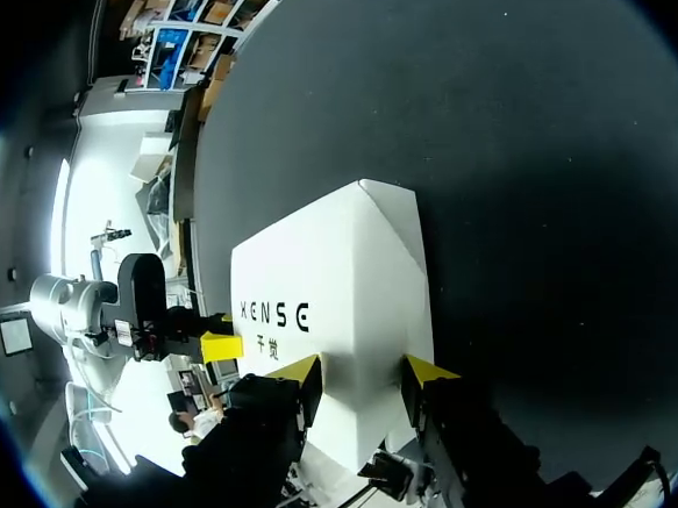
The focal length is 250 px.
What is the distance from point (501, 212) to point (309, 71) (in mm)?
227

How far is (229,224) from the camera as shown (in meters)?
0.385

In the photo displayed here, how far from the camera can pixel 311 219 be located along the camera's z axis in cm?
12.4

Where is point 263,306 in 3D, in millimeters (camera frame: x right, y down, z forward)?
(-57, 39, 176)

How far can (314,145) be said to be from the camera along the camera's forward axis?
196 millimetres

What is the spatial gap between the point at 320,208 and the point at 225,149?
42.1cm

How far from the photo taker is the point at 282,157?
0.786ft

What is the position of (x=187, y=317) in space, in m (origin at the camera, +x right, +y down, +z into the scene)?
(-0.183, 0.074, 0.246)

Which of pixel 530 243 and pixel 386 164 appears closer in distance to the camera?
pixel 530 243

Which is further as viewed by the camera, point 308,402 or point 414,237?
point 414,237

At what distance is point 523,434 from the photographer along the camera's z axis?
3.03 inches

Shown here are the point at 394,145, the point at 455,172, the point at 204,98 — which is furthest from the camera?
the point at 204,98

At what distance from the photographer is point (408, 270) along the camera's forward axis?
0.118m

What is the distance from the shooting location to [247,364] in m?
0.205

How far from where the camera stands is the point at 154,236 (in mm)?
2315

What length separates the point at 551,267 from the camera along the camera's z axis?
0.076 metres

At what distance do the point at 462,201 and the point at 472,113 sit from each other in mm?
49

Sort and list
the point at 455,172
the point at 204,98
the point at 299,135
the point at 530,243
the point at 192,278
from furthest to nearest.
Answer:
1. the point at 204,98
2. the point at 192,278
3. the point at 299,135
4. the point at 455,172
5. the point at 530,243

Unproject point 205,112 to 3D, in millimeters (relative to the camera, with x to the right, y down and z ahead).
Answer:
(-1165, -1215, 1608)

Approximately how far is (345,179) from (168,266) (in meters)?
3.136

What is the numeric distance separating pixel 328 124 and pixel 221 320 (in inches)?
9.28

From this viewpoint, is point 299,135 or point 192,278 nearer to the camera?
point 299,135

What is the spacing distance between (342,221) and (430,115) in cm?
8.2
